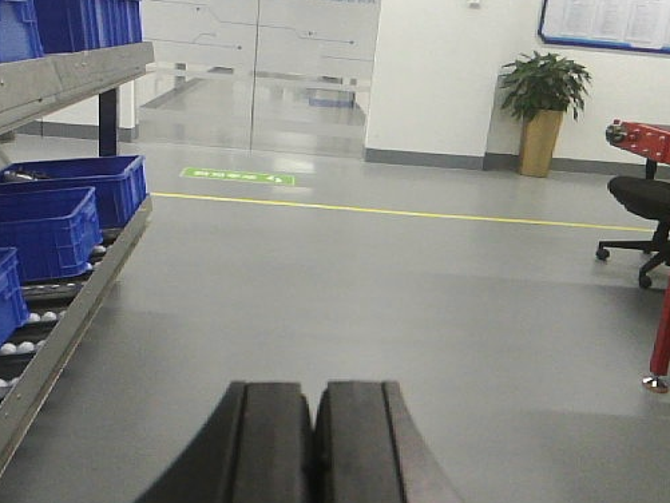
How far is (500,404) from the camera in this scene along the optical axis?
1962mm

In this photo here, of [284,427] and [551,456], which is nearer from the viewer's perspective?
[284,427]

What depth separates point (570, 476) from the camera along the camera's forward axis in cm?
167.6

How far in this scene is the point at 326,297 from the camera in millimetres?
2571

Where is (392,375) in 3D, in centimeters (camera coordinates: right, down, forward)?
(17.9, 38.3, 205.1)

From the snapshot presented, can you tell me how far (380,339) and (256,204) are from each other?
5.568ft

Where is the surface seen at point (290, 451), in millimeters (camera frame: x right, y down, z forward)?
(-6, 29, 94)

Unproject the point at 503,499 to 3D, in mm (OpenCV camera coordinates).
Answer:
(391, 577, 1572)

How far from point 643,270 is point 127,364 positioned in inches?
90.64

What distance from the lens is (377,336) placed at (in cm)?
229.5

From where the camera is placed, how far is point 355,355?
2.150 metres

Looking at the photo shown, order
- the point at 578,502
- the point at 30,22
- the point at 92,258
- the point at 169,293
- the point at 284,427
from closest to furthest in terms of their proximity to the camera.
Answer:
the point at 284,427 < the point at 30,22 < the point at 578,502 < the point at 92,258 < the point at 169,293

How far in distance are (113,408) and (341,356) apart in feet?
2.406

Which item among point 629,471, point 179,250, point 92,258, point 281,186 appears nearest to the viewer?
point 629,471

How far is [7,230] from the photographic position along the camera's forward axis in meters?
1.603

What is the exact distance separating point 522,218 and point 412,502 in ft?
13.248

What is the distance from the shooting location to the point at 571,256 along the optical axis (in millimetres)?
3360

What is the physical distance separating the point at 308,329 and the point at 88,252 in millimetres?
818

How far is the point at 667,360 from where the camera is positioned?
2116 mm

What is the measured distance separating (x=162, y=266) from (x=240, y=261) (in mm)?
339

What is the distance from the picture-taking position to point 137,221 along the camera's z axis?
7.083 ft

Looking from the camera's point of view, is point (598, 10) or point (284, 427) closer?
point (284, 427)
